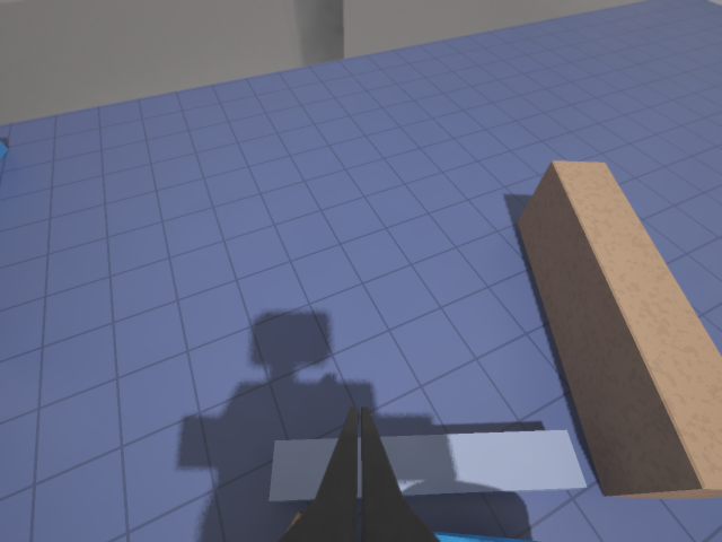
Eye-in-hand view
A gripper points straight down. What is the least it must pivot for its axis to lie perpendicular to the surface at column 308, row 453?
0°
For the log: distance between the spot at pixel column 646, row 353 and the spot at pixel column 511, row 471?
79 mm
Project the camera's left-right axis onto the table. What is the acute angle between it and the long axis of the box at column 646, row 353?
88°
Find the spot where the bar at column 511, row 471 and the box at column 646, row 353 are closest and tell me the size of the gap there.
18 mm
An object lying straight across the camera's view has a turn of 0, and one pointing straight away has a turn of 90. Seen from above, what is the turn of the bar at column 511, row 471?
2°
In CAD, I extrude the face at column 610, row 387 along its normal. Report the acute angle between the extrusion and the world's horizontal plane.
0°
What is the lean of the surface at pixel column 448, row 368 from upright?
90°
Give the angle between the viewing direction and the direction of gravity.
36°
